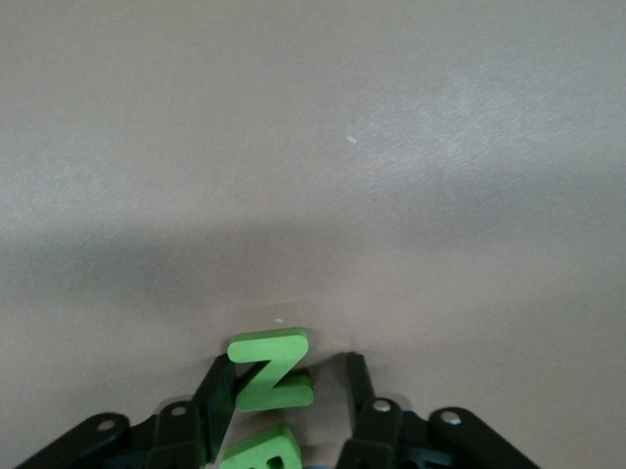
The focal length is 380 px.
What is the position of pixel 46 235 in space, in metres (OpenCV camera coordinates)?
(-0.107, 0.000, 0.149)

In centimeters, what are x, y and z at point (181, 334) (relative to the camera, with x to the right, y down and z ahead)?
(-5.5, 4.0, 15.5)

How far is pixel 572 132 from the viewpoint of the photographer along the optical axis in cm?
15.3

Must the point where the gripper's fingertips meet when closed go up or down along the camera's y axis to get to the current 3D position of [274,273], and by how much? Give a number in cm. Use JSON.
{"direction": "up", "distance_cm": 4.5}

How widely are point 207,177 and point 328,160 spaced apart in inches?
1.89

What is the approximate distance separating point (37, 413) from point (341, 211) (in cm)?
15.1

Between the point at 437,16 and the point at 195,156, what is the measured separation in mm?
110

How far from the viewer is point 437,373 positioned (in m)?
0.160

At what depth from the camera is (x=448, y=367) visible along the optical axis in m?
0.160

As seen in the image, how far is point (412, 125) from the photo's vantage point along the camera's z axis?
5.92 inches

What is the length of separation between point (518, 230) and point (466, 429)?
0.089m

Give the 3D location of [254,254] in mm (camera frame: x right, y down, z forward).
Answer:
(-24, 7, 153)

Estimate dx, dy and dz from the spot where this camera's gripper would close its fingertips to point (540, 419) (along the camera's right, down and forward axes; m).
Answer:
(0.109, 0.021, 0.000)

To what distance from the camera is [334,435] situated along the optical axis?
0.161 m

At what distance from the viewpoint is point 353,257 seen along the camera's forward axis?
154mm

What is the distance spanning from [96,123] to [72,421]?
4.84 inches

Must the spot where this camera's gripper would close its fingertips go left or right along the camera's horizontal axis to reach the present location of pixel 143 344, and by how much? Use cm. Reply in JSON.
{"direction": "left", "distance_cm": 6.0}

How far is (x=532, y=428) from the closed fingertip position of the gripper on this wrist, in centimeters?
10.9

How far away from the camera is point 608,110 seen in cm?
15.3

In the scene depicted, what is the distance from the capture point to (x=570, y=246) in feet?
0.517

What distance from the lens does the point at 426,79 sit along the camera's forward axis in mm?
149

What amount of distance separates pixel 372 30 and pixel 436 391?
0.150 m
